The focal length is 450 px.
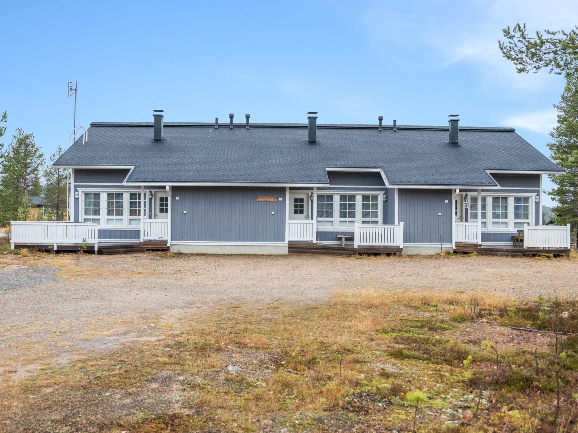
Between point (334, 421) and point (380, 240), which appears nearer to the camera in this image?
point (334, 421)

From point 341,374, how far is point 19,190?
1892 inches

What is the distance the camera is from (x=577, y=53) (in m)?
6.91

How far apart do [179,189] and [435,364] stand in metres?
14.9

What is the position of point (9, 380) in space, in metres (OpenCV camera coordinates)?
(-2.77, 1.63, 4.45)

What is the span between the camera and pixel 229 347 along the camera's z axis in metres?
5.56

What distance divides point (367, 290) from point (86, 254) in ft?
39.3

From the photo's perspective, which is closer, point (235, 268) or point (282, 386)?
point (282, 386)

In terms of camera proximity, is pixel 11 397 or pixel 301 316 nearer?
pixel 11 397

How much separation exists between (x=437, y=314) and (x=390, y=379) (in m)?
3.39

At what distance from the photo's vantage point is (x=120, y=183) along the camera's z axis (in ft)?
64.3

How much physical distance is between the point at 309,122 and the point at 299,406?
64.3 ft

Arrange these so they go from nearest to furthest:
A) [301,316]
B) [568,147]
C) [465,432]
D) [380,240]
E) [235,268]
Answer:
[465,432], [301,316], [235,268], [380,240], [568,147]

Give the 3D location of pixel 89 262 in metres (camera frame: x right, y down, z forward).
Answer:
(-6.66, 1.55, 15.00)

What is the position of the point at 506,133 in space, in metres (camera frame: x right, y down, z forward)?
(11.82, -4.50, 24.38)

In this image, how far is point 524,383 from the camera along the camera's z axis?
4453 mm

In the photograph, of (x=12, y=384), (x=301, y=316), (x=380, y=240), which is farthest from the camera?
(x=380, y=240)

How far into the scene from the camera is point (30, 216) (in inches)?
1379

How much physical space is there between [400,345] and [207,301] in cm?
427

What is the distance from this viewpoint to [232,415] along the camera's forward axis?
377 centimetres

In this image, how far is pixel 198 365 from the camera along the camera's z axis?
4.89 meters

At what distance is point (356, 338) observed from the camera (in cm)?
603

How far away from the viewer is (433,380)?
15.1 feet
